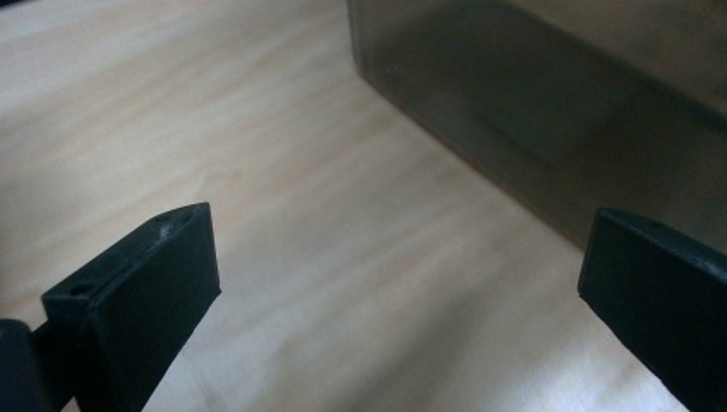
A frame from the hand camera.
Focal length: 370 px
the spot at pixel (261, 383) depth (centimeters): 12.2
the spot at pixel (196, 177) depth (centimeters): 16.4
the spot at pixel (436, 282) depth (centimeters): 14.1
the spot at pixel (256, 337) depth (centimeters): 12.9
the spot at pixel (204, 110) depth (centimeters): 18.5
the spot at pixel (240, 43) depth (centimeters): 21.3
